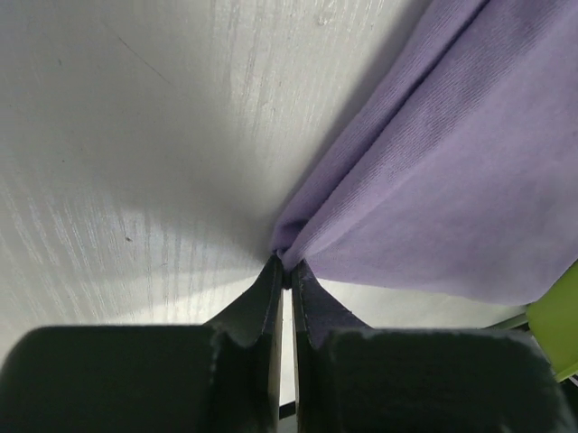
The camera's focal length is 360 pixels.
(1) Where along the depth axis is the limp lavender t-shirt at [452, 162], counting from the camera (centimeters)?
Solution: 14.2
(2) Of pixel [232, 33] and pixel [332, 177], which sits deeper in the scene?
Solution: pixel [332, 177]
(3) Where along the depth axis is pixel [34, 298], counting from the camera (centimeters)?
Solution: 10.8
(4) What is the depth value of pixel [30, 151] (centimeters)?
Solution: 7.8
